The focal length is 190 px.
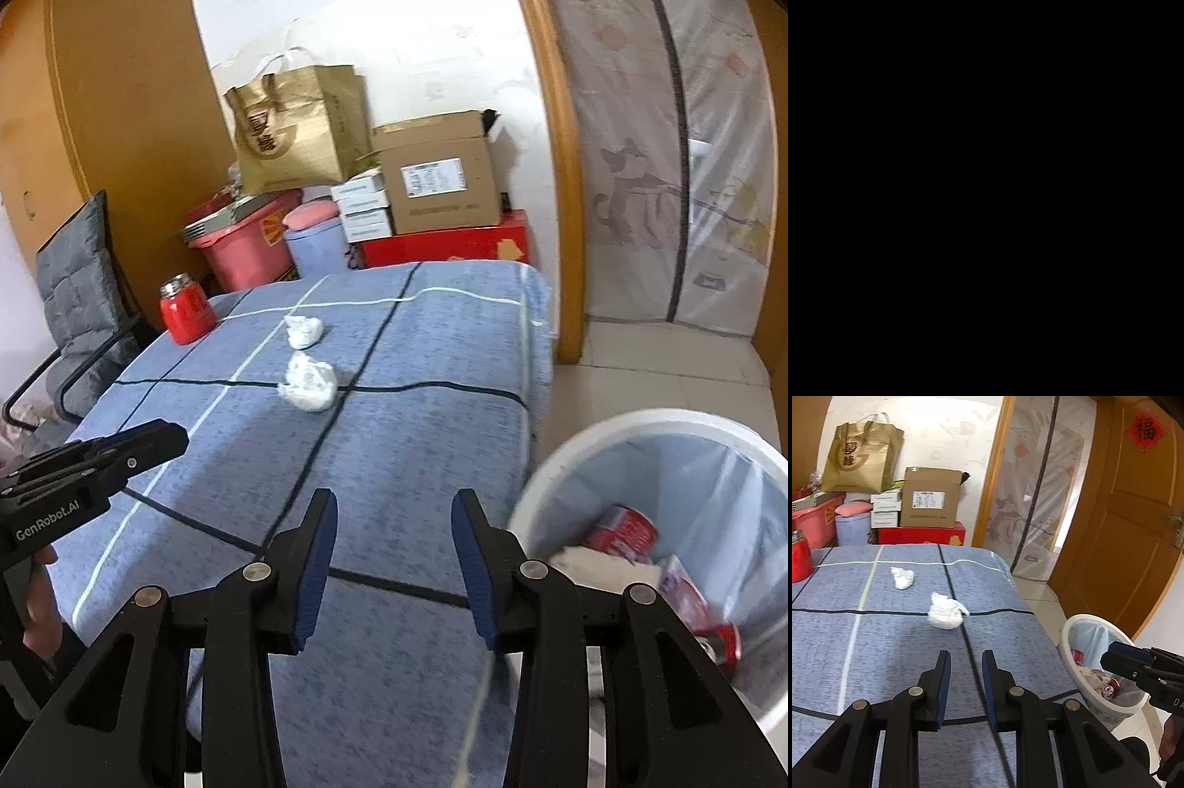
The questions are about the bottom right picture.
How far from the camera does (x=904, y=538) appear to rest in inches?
28.79

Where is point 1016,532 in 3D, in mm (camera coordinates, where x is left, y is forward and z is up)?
(-220, 1351, 455)

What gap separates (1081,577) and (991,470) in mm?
897

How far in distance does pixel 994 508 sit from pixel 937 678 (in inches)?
50.67

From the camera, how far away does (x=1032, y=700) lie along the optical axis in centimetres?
6.9

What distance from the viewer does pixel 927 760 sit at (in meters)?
0.106

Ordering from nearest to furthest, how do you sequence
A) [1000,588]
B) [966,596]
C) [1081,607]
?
[966,596]
[1000,588]
[1081,607]

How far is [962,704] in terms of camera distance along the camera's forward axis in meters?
0.167

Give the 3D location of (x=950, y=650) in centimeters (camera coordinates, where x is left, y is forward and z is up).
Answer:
(4.6, 22.4, -7.4)

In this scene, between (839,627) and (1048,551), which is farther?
(1048,551)

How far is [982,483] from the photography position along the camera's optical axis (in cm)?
84.8

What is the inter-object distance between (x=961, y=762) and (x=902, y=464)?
3.409 ft

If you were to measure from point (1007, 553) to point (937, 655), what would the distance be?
51.74 inches

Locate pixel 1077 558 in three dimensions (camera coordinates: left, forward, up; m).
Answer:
(-0.680, 1.282, 0.256)

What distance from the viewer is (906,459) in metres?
0.673

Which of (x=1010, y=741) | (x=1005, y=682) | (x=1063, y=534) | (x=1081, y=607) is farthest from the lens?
(x=1063, y=534)

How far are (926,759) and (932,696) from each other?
0.360 ft

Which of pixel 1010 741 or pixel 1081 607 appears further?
pixel 1081 607

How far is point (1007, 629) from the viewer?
0.902 ft

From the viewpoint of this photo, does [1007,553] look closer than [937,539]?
No

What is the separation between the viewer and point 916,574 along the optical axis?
0.348 m

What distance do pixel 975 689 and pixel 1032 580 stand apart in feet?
5.008

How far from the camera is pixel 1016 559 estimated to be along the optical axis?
59.24 inches
